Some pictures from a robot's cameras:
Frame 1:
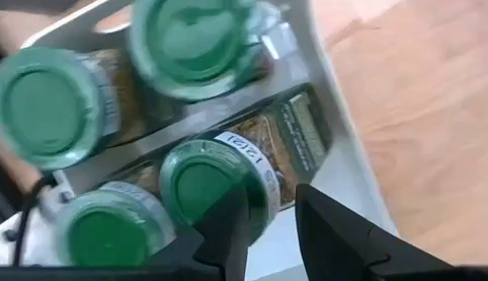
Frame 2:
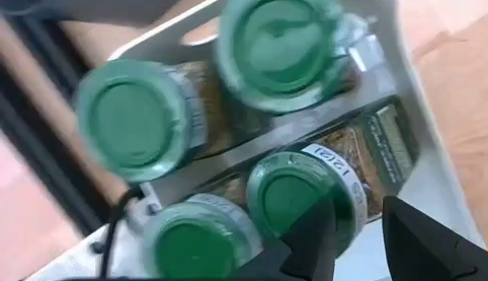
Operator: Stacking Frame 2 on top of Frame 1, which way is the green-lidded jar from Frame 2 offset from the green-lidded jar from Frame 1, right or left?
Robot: right
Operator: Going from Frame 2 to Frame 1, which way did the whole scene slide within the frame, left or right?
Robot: left
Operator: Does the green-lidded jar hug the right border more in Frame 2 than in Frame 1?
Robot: yes
